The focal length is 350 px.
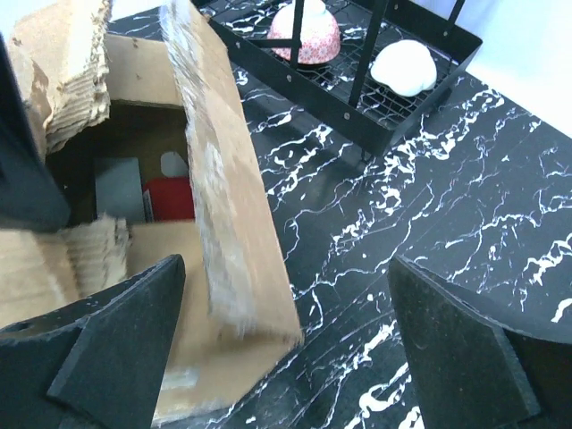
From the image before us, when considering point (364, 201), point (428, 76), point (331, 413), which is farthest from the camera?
point (428, 76)

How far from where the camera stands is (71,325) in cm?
7.7

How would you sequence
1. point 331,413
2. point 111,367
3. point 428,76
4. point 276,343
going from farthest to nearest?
point 428,76
point 331,413
point 276,343
point 111,367

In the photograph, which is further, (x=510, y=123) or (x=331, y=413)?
(x=510, y=123)

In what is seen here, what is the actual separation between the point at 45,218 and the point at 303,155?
360mm

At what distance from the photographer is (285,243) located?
0.396 meters

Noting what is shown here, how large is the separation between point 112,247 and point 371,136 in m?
0.354

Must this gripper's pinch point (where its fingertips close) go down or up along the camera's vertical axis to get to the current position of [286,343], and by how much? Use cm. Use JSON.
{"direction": "down", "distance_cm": 3.7}

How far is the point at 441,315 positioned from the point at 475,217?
0.396 meters

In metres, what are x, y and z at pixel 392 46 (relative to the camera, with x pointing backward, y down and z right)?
(-0.518, -0.257, 0.154)

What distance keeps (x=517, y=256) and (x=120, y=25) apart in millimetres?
685

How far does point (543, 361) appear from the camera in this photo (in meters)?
0.058

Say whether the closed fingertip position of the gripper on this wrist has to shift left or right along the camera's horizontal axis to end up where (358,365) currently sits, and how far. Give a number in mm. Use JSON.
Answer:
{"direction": "right", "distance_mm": 69}

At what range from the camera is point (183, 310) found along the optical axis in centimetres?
15.2

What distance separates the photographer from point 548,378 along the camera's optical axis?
0.189 feet

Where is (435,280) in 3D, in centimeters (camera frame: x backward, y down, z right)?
(-11.2, 2.0, 4.7)

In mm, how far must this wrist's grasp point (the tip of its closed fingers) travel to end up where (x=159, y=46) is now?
187

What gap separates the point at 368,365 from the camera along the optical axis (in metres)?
0.336

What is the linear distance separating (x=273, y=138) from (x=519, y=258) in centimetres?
34.3

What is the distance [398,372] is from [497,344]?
0.979 feet

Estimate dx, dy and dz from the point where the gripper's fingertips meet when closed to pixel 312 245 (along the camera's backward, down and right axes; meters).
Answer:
(-0.250, 0.011, 0.028)

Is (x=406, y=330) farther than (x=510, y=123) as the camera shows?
No

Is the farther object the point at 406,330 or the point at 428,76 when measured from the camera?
the point at 428,76

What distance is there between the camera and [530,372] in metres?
0.062

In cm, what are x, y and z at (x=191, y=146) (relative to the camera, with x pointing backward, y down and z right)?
(-14.9, -3.1, -4.2)

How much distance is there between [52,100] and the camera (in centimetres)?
17.4

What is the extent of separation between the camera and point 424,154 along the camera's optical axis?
19.36 inches
